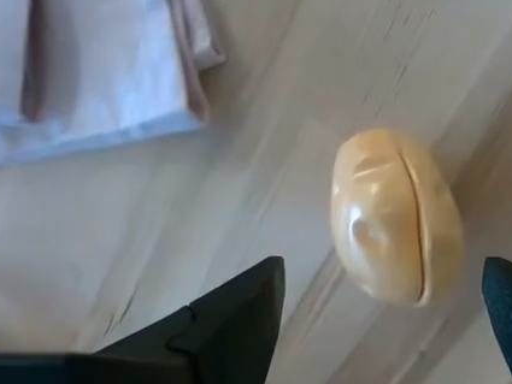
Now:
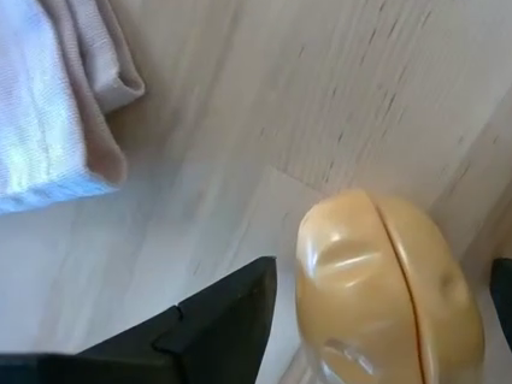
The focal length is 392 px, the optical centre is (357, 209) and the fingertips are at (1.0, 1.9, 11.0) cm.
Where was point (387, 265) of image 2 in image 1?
[398, 176]
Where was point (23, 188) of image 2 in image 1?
[134, 123]
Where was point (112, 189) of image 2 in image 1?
[199, 126]
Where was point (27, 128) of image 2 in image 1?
[142, 79]
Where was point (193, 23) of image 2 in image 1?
[263, 12]
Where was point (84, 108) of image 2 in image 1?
[186, 66]
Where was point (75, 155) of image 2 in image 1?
[178, 99]
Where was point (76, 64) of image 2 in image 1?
[182, 34]
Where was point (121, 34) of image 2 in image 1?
[211, 17]
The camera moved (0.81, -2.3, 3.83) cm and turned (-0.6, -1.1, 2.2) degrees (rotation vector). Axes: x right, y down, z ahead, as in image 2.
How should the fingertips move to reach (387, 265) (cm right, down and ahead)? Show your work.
In image 1: (398, 176)
Lens distortion: small
Corrected for the turn = (398, 176) rotated by (0.6, 1.1, -2.2) degrees = (404, 170)
Parallax in y = 170 - 265 = -95 px
Pixels from centre = 170 - 209 = -39 px
Depth = (focal length · move down - pixels from centre · move ahead) / parallax = (392 · (-2.3) - (-39) · 3.83) / (-95) = (-901.6 - (-149.37)) / (-95) = -752.23 / (-95) = 7.9 cm
Right of the camera = (x - centre x) · depth / focal length = (387 - 357) · 7.9 / 392 = 0.6 cm
Down from the camera = (y - centre y) · depth / focal length = (265 - 209) · 7.9 / 392 = 1.1 cm
Offset = (right, down, depth) - fingertips = (0.6, 1.1, 7.9) - (1.0, 1.9, 11.0) = (-0.4, -0.8, -3.1) cm
Is that point where the fingertips would close? maybe
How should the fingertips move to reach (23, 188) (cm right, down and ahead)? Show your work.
In image 1: (134, 123)
Lens distortion: small
Corrected for the turn = (134, 123) rotated by (0.6, 1.1, -2.2) degrees = (140, 128)
Parallax in x = 140 - 23 = 117 px
Pixels from centre = 140 - 357 = -217 px
Depth = (focal length · move right - pixels from centre · move ahead) / parallax = (392 · 0.81 - (-217) · 3.83) / 117 = (317.52 - (-831.11)) / 117 = 1148.63 / 117 = 9.8 cm
Right of the camera = (x - centre x) · depth / focal length = (23 - 357) · 9.8 / 392 = -8.4 cm
Down from the camera = (y - centre y) · depth / focal length = (188 - 209) · 9.8 / 392 = -0.5 cm
Offset = (right, down, depth) - fingertips = (-8.4, -0.5, 9.8) - (1.0, 1.9, 11.0) = (-9.4, -2.4, -1.2) cm
Is that point where the fingertips would close? no
